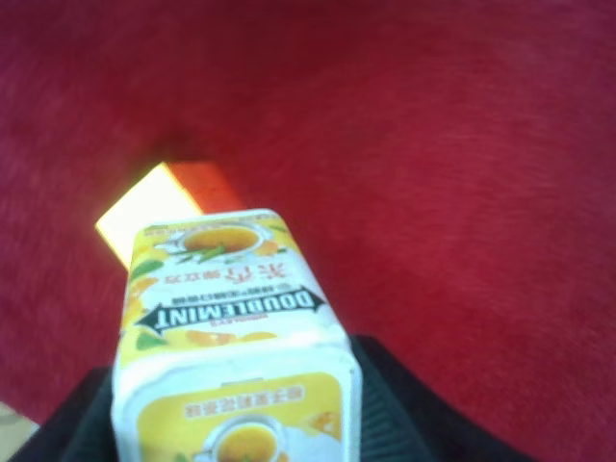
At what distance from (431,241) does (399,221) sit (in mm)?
21

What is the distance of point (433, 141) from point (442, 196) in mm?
31

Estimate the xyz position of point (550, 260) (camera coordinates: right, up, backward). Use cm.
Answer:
(12.4, -0.9, -31.1)

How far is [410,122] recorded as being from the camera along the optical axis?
0.32 metres

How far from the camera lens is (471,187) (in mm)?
319

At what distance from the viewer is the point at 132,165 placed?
378 mm

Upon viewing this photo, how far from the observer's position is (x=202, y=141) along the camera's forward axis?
0.36 metres

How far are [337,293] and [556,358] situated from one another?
0.12 m

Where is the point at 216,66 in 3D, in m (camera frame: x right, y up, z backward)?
(-0.058, 0.104, -0.352)

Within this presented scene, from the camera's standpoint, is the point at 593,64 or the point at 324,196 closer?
the point at 593,64

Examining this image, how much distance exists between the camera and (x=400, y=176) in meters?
0.33

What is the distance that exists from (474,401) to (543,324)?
0.06 m

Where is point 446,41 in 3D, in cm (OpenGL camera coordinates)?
(7.0, 10.6, -31.4)

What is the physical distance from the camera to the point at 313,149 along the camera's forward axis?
343 mm

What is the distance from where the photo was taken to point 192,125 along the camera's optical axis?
362 mm

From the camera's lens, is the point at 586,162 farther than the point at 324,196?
No

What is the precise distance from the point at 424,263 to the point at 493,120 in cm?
8.4

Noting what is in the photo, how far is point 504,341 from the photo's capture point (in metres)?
0.32

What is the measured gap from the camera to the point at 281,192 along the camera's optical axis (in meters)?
0.35

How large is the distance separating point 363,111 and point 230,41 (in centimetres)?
8.9
